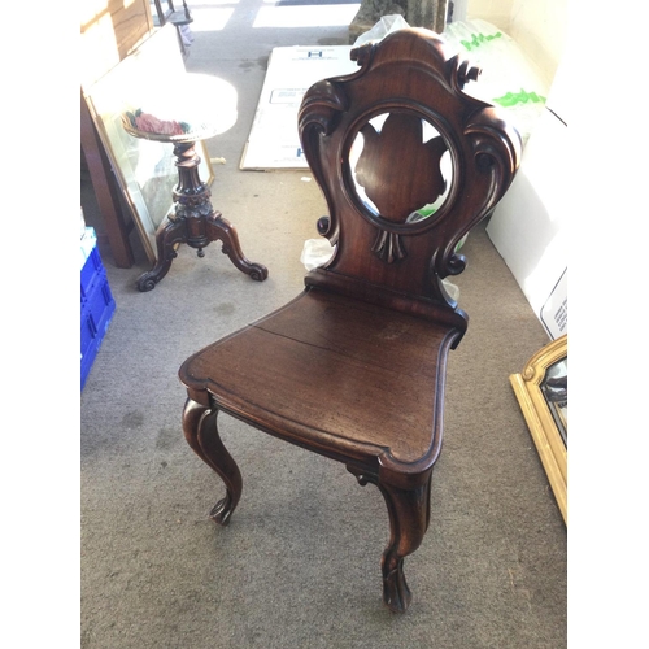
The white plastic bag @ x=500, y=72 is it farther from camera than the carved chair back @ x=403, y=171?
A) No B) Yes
B
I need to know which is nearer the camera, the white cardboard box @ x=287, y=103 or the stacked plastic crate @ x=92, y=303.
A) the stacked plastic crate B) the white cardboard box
A
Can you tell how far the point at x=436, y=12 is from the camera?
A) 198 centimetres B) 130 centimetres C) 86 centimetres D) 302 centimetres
D
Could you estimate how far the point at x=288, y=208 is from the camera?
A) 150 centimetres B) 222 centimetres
B
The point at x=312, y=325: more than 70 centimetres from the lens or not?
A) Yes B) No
A
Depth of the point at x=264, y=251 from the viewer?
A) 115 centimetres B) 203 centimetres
B
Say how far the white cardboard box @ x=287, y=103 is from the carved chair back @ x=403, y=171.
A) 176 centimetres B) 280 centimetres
A
